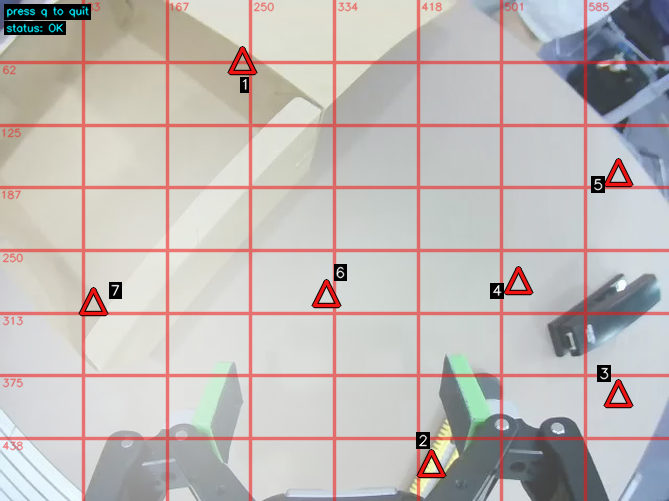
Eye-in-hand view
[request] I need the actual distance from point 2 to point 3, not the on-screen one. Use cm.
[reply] 22.0 cm
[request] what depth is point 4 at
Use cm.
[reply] 29.0 cm
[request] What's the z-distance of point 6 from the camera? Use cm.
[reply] 26.4 cm
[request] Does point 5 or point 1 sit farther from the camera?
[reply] point 5
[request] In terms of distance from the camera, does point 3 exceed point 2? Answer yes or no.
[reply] yes
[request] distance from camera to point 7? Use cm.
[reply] 23.1 cm
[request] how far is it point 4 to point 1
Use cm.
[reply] 26.3 cm
